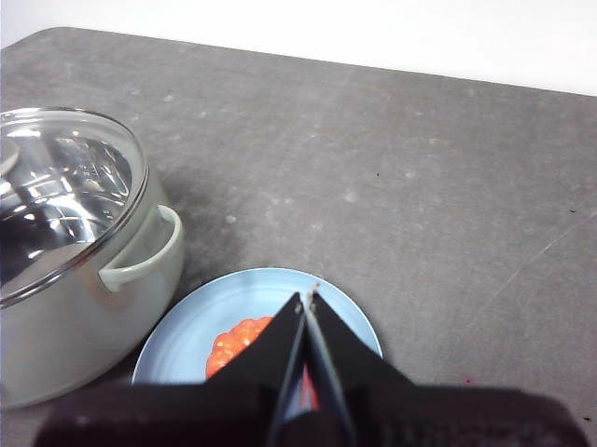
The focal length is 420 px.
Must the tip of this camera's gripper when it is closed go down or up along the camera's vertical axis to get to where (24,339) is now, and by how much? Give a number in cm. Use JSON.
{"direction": "down", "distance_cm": 5.0}

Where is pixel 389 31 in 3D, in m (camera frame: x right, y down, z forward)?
(0.137, -0.316, 0.696)

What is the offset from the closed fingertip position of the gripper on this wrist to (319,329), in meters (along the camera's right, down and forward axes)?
(0.003, 0.000, -0.032)

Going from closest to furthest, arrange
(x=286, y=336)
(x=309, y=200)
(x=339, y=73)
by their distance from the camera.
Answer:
(x=286, y=336) → (x=309, y=200) → (x=339, y=73)

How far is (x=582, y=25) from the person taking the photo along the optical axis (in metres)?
0.598

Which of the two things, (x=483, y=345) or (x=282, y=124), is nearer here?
(x=483, y=345)

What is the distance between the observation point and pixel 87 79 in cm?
73.8

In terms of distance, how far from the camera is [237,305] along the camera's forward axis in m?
0.402

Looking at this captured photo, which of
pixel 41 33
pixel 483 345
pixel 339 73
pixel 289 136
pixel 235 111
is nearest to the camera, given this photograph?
pixel 483 345

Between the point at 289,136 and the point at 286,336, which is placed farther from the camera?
the point at 289,136

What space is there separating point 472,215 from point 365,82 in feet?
1.085

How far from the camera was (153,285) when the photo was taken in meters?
0.335

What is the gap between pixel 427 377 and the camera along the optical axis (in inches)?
14.01

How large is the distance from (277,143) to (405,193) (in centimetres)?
19.5

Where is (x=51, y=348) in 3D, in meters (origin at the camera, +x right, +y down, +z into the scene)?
(-0.175, 0.087, 0.291)

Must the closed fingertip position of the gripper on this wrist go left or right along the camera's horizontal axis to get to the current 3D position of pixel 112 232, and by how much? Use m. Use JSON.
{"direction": "left", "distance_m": 0.135}

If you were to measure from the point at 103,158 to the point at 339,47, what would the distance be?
49.6cm

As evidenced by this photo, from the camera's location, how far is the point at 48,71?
0.766 meters

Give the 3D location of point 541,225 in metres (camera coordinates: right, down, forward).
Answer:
(0.261, 0.004, 0.469)

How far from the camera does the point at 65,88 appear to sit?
72.1 centimetres

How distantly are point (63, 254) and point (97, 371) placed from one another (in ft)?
0.547

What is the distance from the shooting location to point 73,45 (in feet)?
2.771

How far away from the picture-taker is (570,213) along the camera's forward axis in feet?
1.576

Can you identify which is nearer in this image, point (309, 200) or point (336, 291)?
point (336, 291)

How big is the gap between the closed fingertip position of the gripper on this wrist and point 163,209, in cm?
22.7

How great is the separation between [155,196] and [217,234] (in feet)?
0.463

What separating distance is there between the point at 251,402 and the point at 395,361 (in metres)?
0.338
